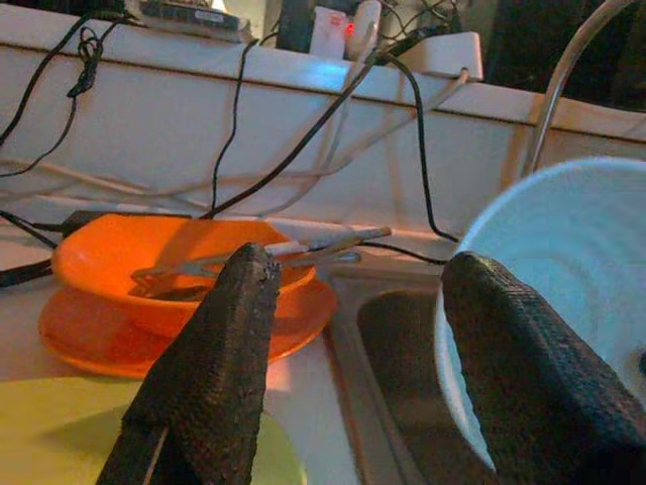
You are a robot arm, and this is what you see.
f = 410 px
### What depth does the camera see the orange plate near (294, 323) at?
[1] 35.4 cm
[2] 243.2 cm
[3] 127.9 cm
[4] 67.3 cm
1

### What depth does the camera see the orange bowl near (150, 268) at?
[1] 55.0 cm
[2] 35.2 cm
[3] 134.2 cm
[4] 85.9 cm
2

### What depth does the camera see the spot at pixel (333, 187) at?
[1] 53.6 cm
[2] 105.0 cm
1

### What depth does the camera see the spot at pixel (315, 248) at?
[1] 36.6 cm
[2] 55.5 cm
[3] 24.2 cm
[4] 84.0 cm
1

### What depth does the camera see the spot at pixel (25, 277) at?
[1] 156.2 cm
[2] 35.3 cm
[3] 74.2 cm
2

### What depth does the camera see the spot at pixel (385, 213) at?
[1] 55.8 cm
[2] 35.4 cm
1

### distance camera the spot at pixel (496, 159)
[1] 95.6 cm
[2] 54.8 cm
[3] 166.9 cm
2

